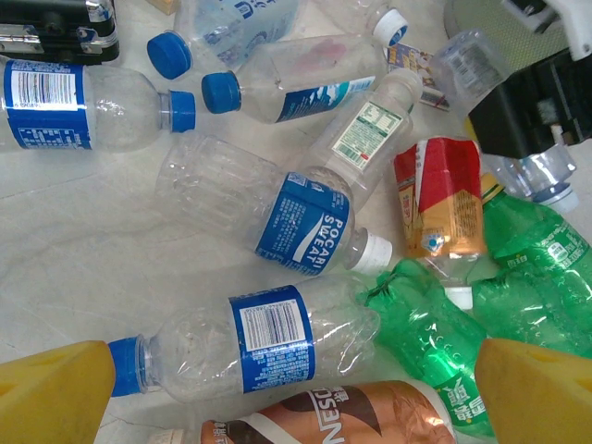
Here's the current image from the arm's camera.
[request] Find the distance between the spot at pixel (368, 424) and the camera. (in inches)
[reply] 7.5 inches
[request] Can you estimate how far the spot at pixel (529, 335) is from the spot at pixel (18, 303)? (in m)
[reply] 0.343 meters
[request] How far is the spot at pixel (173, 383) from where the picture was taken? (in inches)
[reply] 7.6 inches
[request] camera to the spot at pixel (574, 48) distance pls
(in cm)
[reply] 23.2 centimeters
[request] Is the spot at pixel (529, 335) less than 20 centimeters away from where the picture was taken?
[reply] no
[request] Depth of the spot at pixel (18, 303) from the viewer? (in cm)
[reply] 22.0 centimeters
